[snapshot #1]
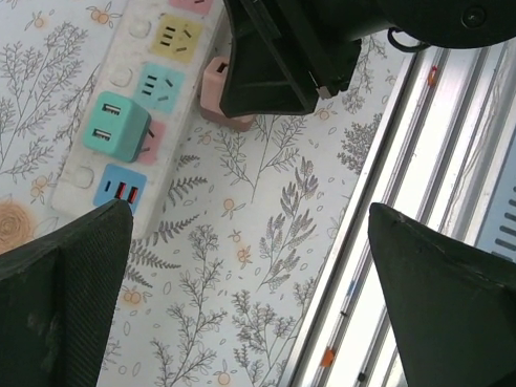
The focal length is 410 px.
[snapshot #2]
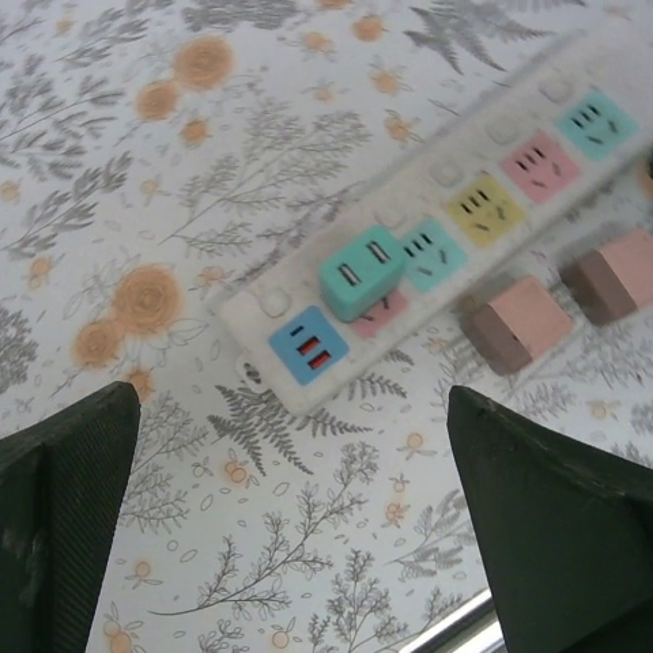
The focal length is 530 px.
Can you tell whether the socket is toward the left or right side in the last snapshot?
right
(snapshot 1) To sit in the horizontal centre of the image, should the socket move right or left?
right
